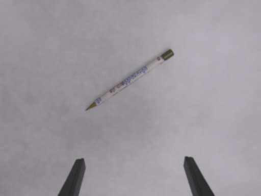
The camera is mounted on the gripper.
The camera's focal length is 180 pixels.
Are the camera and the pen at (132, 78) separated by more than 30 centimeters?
nope
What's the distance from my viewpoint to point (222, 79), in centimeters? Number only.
18.8
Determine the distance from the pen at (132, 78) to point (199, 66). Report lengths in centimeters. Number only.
7.0
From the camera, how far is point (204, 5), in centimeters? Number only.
16.9
